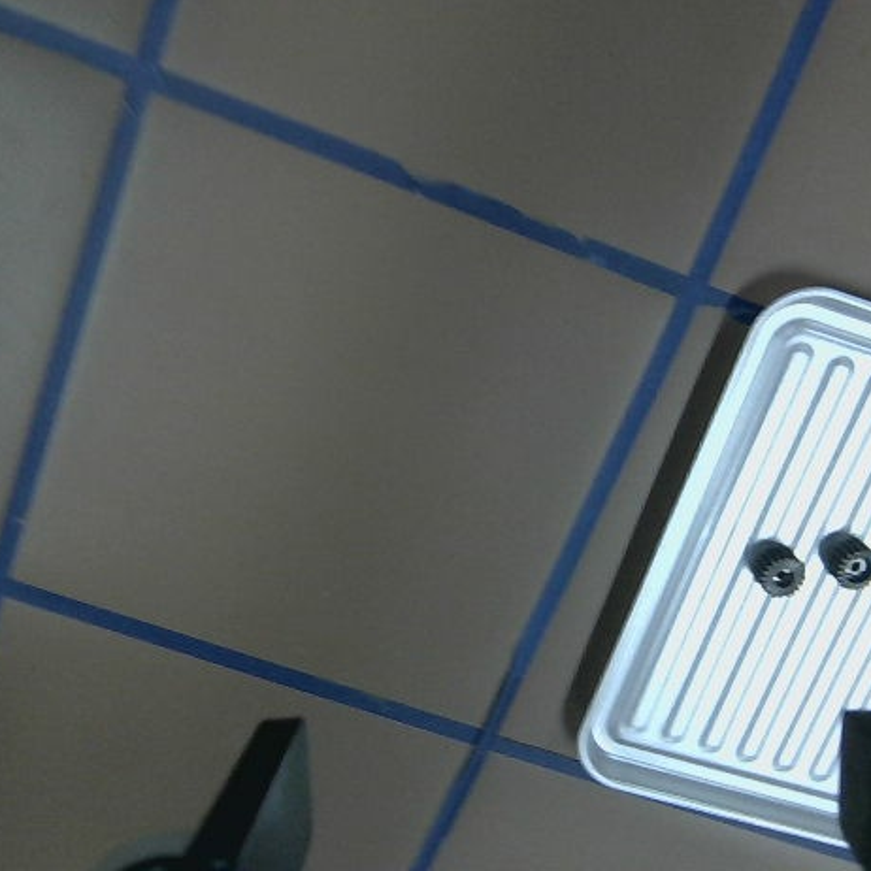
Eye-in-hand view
How far must the arm move sideways so the gripper is aligned with the tiny black toothed bearing gear at <777, 570>?
Answer:
right: 112 millimeters
if the hand moves 400 millimeters straight ahead, does it still fall short of the tiny black toothed bearing gear at <777, 570>
Yes or no?
Answer:
no
